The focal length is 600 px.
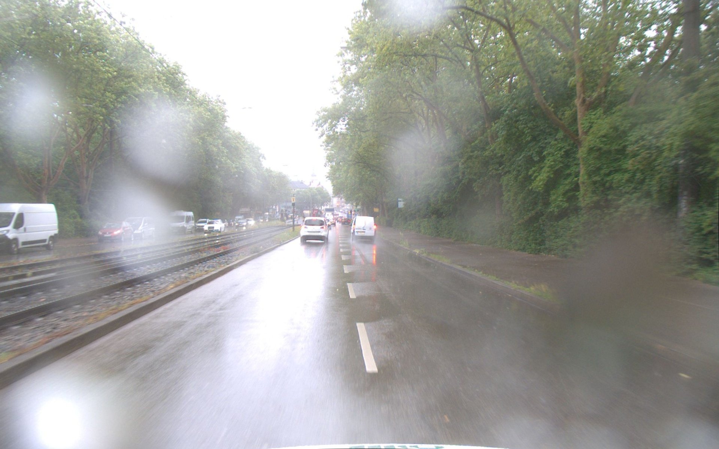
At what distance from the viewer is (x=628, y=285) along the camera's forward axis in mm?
12885

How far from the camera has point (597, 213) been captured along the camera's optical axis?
18969mm

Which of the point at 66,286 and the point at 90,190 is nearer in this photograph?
the point at 66,286

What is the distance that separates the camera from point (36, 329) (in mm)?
8043

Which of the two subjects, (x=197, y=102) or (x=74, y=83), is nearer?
(x=74, y=83)

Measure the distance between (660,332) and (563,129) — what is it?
1385cm

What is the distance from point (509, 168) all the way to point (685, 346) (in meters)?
18.5

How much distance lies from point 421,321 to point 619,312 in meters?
3.15

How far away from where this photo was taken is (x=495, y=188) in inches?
1219

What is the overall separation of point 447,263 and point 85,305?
13.4m

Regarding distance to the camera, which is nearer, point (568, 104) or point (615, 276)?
point (615, 276)

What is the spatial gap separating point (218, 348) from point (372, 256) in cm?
3545

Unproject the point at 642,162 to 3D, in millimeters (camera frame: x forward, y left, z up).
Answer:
(15154, -6950, 1383)

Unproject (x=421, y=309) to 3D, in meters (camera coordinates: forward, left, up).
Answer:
(10.68, -0.98, -1.50)

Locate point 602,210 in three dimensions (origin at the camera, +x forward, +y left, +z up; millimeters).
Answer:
(18392, -7203, 298)

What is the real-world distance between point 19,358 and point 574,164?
19.7 meters

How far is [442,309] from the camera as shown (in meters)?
10.6

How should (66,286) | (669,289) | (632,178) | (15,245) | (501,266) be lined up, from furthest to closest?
(15,245) → (501,266) → (632,178) → (66,286) → (669,289)

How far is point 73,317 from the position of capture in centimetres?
902

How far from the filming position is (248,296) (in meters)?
12.3

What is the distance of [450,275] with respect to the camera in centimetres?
1749

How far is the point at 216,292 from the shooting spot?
12.9 meters

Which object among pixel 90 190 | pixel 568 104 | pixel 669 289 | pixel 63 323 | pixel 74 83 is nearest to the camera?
pixel 63 323
